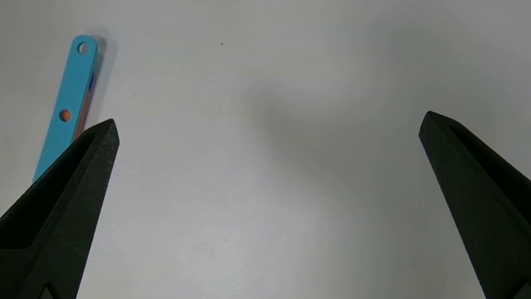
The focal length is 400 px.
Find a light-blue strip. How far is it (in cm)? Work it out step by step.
Pixel: (68, 102)
Endpoints: (54, 106), (86, 115)
Apparent size = √((86 - 54)² + (115 - 106)²) = 33 px
Real size ≈ 2.3 cm
Depth = focal length · real size / apparent size = 400 · 2.3 / 33 = 27.9 cm
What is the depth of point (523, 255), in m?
0.08
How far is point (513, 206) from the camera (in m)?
0.08
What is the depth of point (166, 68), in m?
0.28
